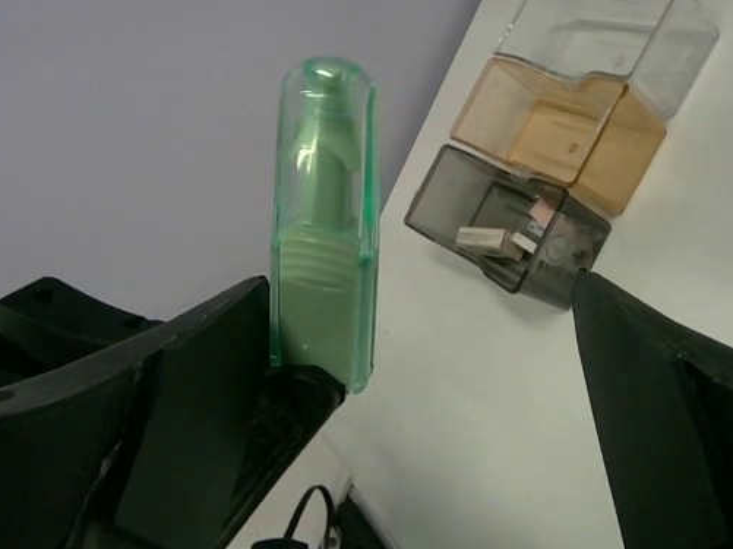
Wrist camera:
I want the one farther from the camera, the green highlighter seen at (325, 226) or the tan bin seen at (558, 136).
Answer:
The tan bin is deeper.
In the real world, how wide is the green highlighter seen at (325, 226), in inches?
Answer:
The green highlighter seen at (325, 226): about 0.9 in.
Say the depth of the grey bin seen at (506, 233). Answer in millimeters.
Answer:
The camera is 462 mm from the grey bin seen at (506, 233).
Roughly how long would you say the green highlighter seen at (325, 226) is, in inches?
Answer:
Approximately 2.9 in.
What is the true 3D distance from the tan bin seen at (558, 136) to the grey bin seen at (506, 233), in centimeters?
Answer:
About 10.3 cm apart.
